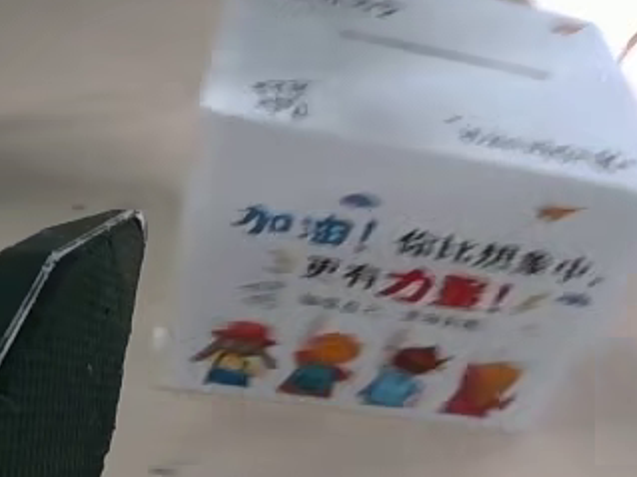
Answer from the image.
Input: Estimate depth: pixel column 180, row 346. Roughly is fine.
Output: approximately 0.33 metres
Input: Estimate depth: pixel column 410, row 426. Roughly is fine.
Output: approximately 0.35 metres
Input: Estimate depth: pixel column 306, row 422. Roughly is fine.
Output: approximately 0.34 metres
Input: Estimate depth: pixel column 40, row 390. Roughly is fine.
Output: approximately 0.07 metres
Input: Estimate depth: pixel column 350, row 372. Roughly is fine.
Output: approximately 0.34 metres
Input: Estimate depth: pixel column 228, row 304. Roughly is fine.
Output: approximately 0.31 metres
